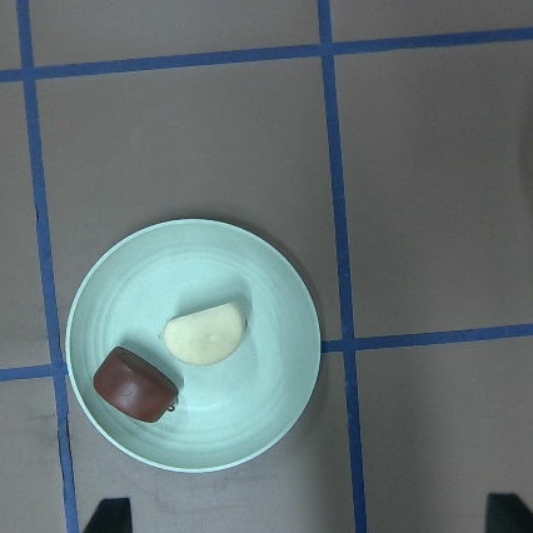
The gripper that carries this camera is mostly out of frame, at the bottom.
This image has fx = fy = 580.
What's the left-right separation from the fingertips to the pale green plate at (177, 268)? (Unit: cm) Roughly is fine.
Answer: 8 centimetres to the left
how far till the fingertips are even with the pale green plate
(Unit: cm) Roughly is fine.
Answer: about 32 centimetres
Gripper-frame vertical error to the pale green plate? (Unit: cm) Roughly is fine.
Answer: 5 centimetres up
